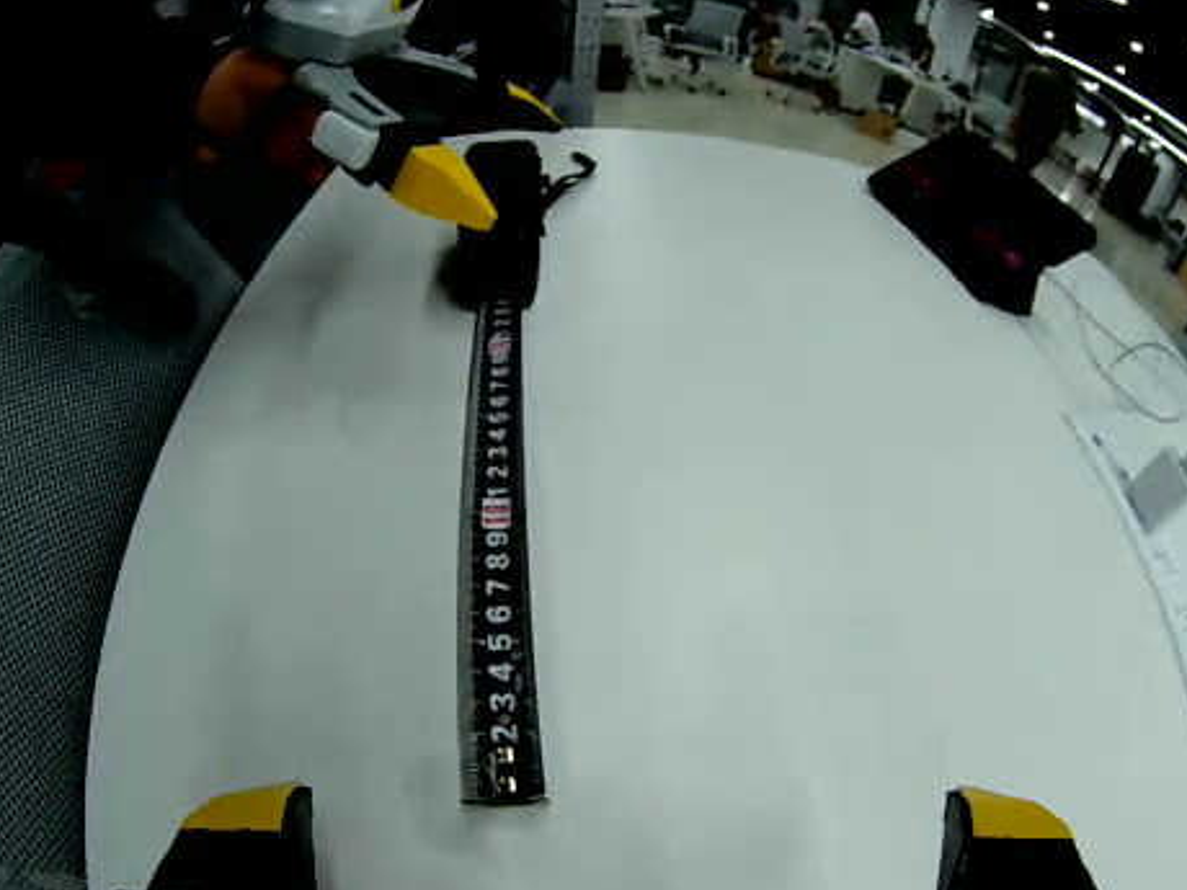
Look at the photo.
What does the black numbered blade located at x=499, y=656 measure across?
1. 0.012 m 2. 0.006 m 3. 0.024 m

3. 0.024 m

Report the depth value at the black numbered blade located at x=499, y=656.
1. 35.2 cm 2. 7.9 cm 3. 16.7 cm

3. 16.7 cm

